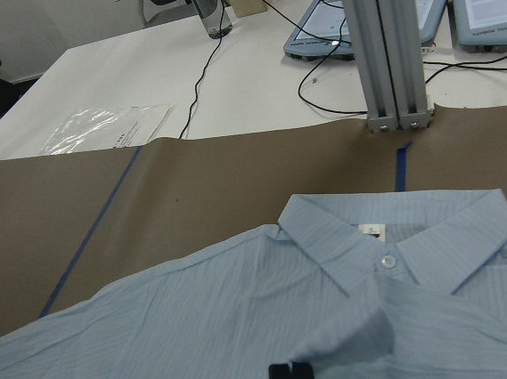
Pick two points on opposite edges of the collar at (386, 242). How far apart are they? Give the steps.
True span ~ 18.5 cm
Edges: (297, 244), (506, 241)
Apparent span = sqrt((506 - 297)**2 + (244 - 241)**2) = 209 px
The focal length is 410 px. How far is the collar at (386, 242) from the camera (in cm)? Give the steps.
Depth = focal length * true span / apparent span = 410 * 18.5 / 209 = 36.3 cm
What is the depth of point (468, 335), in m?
0.31
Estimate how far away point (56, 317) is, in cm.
47.2
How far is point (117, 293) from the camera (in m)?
0.46
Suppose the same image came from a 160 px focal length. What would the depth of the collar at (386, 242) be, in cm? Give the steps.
Depth = focal length * true span / apparent span = 160 * 18.5 / 209 = 14.2 cm
